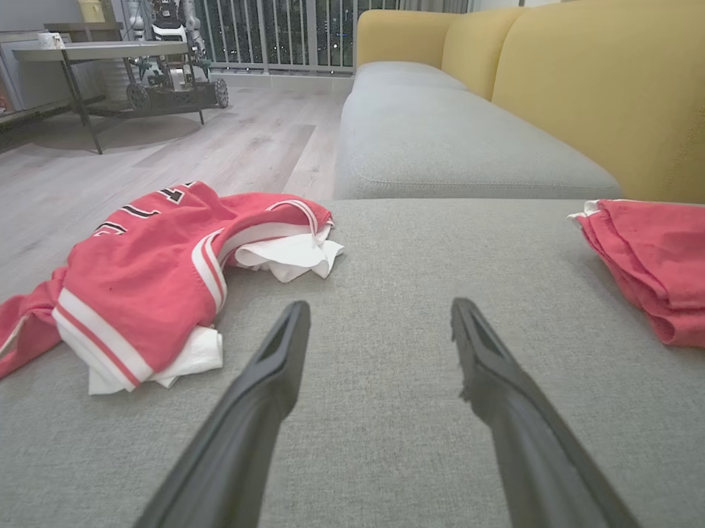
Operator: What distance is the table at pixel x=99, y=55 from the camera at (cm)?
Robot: 173.9
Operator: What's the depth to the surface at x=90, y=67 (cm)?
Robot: 278.3
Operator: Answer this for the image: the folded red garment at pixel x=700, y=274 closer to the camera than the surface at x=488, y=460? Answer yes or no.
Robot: no
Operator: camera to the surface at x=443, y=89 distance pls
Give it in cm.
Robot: 139.9
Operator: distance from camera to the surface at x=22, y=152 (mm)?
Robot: 1937
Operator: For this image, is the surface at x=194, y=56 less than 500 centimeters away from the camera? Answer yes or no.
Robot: yes
